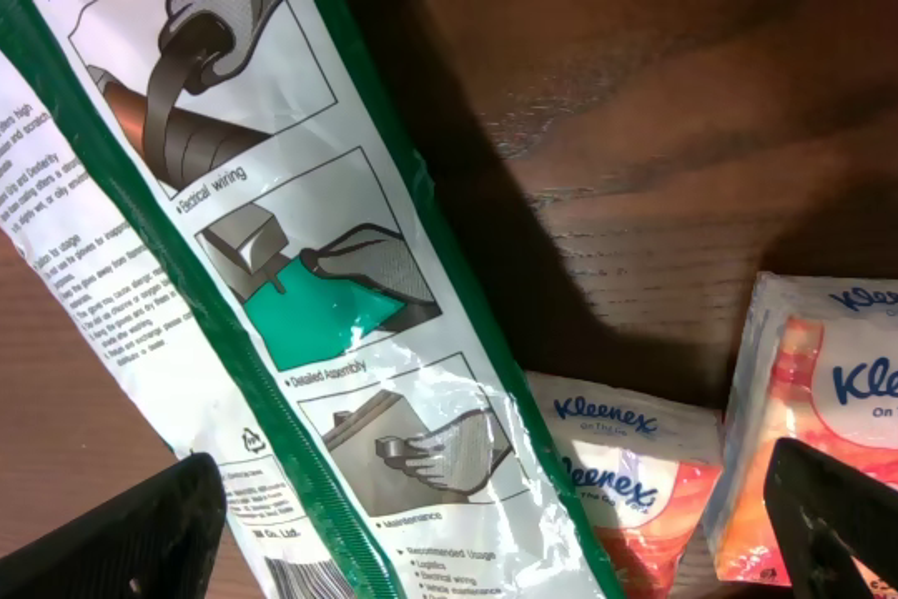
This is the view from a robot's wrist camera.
The move that takes the tool tip to the packet near (x=248, y=265), in its own frame, is 2.1 in to the left, 1.1 in up and 1.7 in forward.
